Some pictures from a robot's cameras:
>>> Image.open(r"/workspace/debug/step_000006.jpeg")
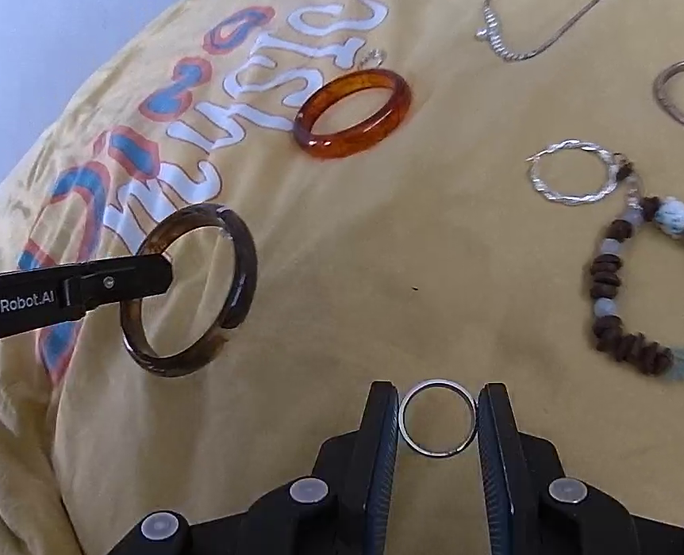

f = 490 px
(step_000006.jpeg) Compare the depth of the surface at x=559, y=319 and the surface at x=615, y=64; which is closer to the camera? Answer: surface at x=559, y=319
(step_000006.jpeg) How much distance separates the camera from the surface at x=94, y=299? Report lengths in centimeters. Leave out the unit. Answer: 15.3
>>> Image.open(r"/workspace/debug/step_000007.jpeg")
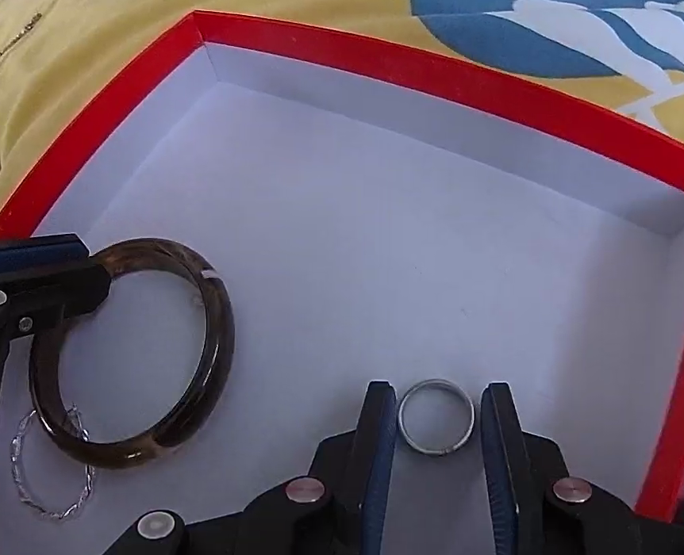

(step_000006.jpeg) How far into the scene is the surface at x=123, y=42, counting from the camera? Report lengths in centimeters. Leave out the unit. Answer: 128.6
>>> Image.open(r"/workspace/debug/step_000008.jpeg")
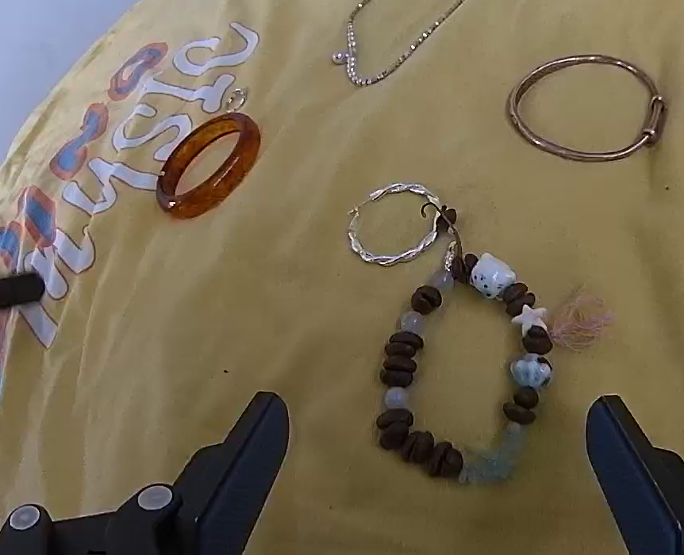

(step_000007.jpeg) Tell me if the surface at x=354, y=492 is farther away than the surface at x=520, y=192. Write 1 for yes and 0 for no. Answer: 0
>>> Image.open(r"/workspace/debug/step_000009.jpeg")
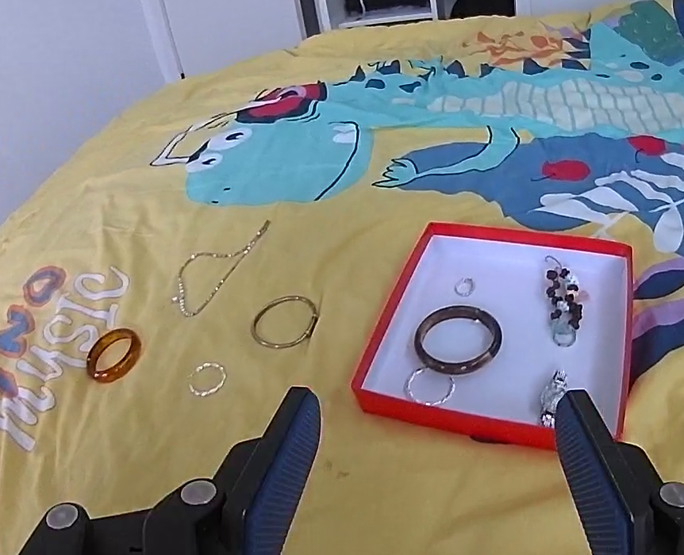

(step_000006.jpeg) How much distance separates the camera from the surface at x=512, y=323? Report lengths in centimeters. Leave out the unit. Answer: 16.8
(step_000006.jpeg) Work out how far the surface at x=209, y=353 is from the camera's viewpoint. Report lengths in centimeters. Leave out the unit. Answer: 21.3
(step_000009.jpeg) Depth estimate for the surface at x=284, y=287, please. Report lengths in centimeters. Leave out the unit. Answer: 53.0
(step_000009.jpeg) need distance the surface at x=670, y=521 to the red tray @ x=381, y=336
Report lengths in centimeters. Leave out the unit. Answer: 35.1
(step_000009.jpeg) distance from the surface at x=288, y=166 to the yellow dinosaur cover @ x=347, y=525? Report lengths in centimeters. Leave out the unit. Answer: 54.4
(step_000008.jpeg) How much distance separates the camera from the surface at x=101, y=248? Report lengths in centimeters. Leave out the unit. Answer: 28.1
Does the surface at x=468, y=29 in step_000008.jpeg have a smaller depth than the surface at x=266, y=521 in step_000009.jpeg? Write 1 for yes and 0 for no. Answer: 0
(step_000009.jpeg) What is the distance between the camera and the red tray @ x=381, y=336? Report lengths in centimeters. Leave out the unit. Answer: 41.0
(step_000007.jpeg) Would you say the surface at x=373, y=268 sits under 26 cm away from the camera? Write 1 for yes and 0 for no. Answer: 1
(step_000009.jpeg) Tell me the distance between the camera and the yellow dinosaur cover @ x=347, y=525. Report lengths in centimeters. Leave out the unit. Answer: 31.7
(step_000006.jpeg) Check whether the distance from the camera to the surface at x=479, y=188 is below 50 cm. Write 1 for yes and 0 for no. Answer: 1
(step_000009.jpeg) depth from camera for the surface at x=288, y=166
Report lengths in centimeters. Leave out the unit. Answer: 73.1
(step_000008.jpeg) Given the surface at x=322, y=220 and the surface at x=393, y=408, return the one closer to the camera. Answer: surface at x=393, y=408
